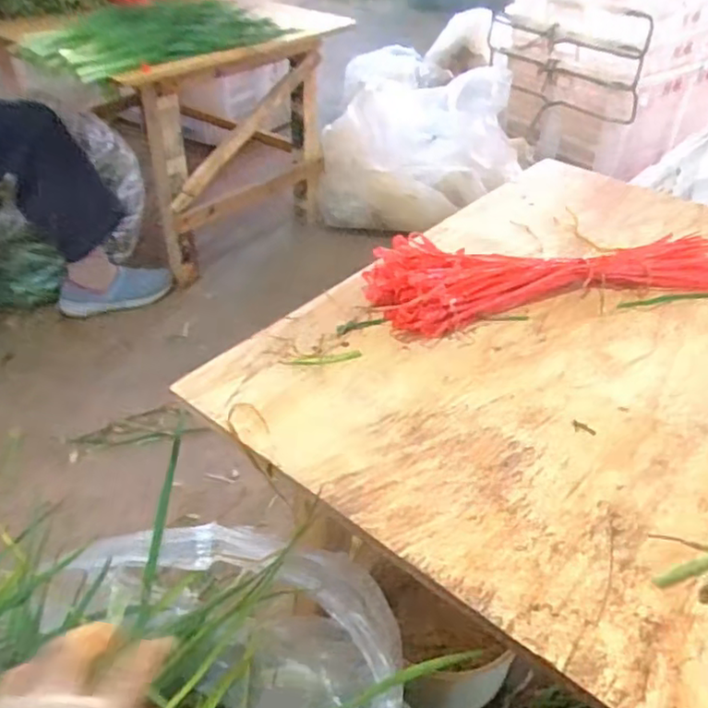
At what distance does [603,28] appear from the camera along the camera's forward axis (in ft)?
5.11

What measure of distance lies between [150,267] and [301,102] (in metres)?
0.55

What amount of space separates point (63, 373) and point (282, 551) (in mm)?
1012

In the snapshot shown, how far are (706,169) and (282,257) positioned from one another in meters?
0.88

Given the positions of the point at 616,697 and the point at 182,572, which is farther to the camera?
the point at 182,572

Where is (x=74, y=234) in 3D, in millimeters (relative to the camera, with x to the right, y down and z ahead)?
(-608, -261, 1435)

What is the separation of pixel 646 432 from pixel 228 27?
1.17 m

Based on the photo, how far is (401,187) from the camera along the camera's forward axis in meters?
1.60

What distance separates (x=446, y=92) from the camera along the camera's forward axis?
147.8cm

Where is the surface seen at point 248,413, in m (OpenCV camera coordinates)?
(-0.077, 0.043, 0.484)

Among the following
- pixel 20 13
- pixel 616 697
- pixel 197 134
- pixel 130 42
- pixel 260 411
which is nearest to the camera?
pixel 616 697

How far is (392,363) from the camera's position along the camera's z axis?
533mm

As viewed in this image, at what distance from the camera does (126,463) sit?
3.955ft

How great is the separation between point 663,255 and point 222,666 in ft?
1.75

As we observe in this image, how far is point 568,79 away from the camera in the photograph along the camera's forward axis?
1687 millimetres

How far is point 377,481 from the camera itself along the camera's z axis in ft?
1.45

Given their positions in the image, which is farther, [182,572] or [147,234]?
[147,234]

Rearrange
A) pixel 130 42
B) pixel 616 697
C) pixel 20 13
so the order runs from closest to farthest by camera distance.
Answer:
pixel 616 697
pixel 130 42
pixel 20 13

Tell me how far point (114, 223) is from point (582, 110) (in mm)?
1208

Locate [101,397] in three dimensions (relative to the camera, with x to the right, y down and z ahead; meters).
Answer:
(-0.499, 0.085, 1.308)

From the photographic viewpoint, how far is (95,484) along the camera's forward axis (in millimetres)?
1147

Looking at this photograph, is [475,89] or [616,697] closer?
[616,697]

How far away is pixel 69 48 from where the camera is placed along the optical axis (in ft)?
3.60
